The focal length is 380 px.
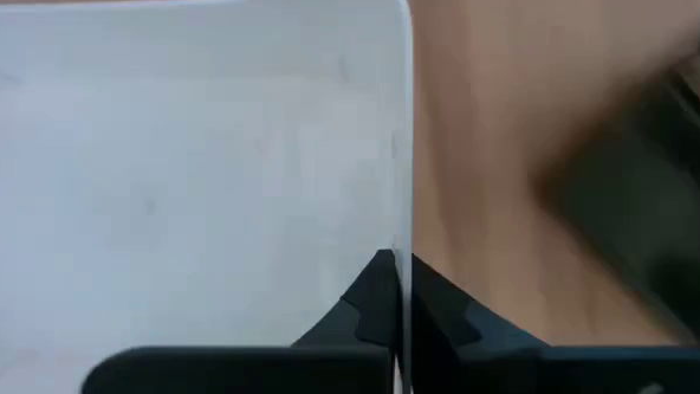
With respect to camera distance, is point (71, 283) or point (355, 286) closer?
point (355, 286)

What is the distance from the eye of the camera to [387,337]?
6.1cm

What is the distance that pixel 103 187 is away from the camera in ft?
0.59

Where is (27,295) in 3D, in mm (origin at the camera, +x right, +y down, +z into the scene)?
(-152, 46, 182)

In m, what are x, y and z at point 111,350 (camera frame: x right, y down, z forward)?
(-0.114, 0.074, 0.183)

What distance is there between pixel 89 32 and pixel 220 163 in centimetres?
8.3

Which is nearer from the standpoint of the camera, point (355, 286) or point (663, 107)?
point (355, 286)

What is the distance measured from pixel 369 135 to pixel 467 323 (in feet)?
0.42

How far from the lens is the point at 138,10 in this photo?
0.568 ft

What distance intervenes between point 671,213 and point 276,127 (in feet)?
0.67

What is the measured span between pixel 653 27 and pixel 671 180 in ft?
0.26

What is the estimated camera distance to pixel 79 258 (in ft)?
0.60

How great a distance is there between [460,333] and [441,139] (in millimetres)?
139

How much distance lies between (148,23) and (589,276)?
247mm

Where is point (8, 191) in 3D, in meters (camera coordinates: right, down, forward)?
(-0.158, -0.003, 0.180)

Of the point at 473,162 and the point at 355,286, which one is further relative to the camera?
the point at 473,162

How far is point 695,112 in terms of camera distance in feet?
0.62

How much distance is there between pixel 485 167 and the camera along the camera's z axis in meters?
0.19

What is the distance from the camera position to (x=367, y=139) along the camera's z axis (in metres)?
0.18

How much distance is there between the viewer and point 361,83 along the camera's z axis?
0.18 meters

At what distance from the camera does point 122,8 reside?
17.3 centimetres
